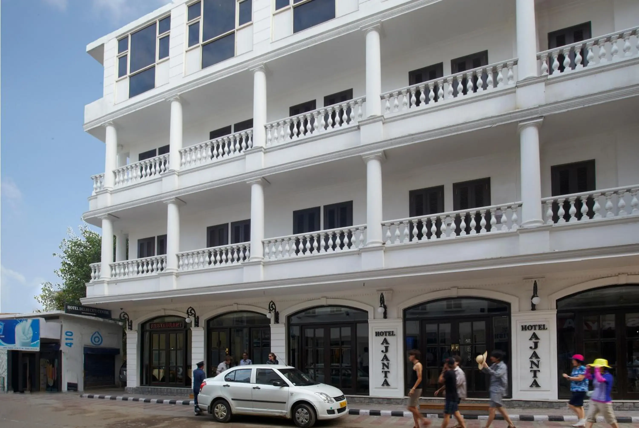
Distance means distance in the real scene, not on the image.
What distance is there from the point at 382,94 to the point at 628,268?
25.4ft

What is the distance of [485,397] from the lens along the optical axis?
14.5 m

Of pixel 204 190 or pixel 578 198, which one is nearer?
pixel 578 198

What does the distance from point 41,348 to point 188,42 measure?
1470cm

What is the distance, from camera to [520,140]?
541 inches

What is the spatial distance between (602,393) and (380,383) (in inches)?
264

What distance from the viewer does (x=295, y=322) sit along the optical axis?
1808 cm

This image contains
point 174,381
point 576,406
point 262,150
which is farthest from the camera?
point 174,381

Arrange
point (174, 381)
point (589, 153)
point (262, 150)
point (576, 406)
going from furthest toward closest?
point (174, 381), point (262, 150), point (589, 153), point (576, 406)

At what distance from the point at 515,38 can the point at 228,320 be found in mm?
13149

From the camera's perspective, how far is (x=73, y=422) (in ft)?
47.6

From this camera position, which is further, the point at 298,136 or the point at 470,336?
the point at 298,136

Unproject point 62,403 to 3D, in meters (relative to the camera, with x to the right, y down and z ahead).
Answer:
(-9.09, 6.68, 19.45)

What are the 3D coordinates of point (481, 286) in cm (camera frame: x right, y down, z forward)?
(434, 195, 1478)

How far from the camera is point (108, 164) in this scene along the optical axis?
72.7ft

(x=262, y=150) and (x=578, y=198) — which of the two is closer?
(x=578, y=198)

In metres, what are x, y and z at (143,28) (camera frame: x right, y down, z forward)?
(-7.14, -7.55, 22.39)

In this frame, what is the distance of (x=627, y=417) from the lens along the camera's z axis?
40.1 feet

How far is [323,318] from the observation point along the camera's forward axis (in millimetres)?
17547

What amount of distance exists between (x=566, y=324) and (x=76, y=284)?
1369 inches

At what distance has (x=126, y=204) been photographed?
69.8 ft

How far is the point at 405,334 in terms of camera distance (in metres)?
15.8

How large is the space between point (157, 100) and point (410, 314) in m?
12.4
